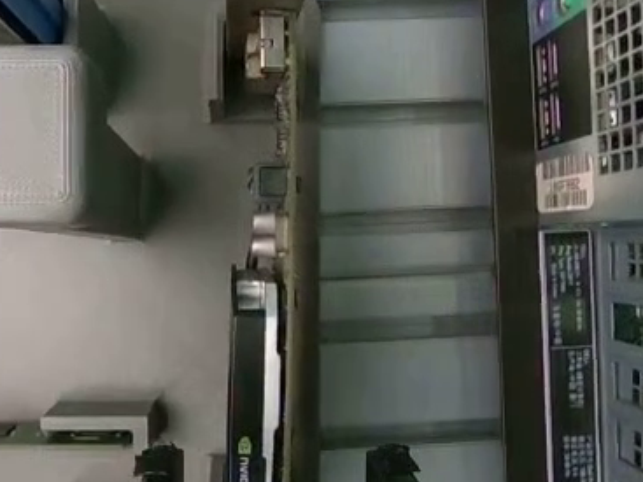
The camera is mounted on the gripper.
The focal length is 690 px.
### Find which of the spot at 458,263 and the spot at 221,109 lies farther from the camera.
the spot at 458,263

### Find which of the spot at 165,42 and the spot at 621,167 lies farther from the camera.
the spot at 165,42

### Find out if the spot at 372,305 is farther than 50 centimeters from the camera
True or false?
false

### The spot at 463,456 — depth, in cm?
approx. 26.3 centimeters

### Find the distance between the spot at 463,456 and the spot at 221,109. Give it in cm.
approx. 15.5 centimeters

### I'd like the distance from the camera to the spot at 191,142. Give it in cm.
approx. 24.8 centimeters

### Distance of the spot at 458,263 relative to the spot at 191,142, in cm?
approx. 10.8 centimeters

